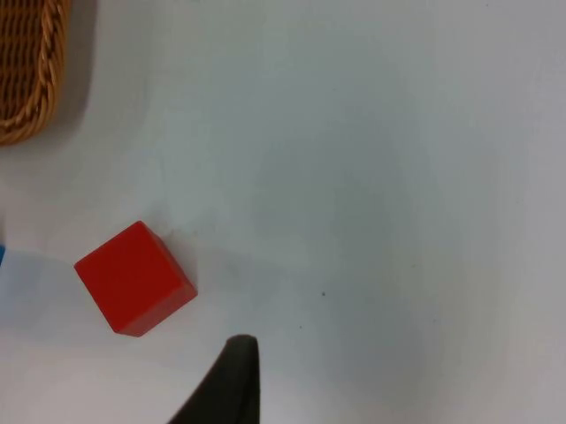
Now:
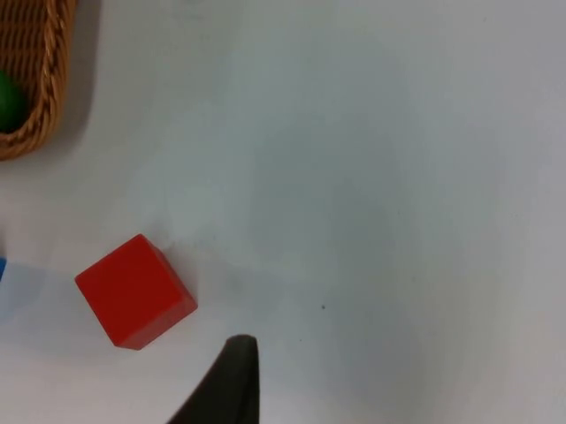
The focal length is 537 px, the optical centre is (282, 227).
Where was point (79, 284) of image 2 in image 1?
[78, 271]
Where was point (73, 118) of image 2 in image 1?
[71, 105]
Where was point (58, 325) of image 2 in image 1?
[58, 312]
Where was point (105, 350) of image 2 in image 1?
[104, 337]
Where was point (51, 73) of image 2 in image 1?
[49, 59]
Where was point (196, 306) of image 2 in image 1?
[196, 293]
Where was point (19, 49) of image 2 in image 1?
[17, 34]
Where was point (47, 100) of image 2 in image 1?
[45, 85]
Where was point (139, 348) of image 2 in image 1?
[139, 335]
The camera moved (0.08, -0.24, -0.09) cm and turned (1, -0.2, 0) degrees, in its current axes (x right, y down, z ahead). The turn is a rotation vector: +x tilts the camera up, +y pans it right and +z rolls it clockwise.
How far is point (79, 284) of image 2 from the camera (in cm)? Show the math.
In image 1: (78, 271)
Lens distortion: small
Without the rotation = (78, 271) rotated by (-1, 0.2, 0) degrees = (80, 280)
Parallax in y = 280 − 284 = -4 px, too small to triangulate
Estimated depth ≈ 32.4 cm
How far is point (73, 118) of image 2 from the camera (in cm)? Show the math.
In image 1: (71, 105)
Lens distortion: small
Without the rotation = (71, 105) rotated by (-1, 0.2, 0) degrees = (74, 115)
Parallax in y = 115 − 118 = -3 px, too small to triangulate
Estimated depth ≈ 41.2 cm
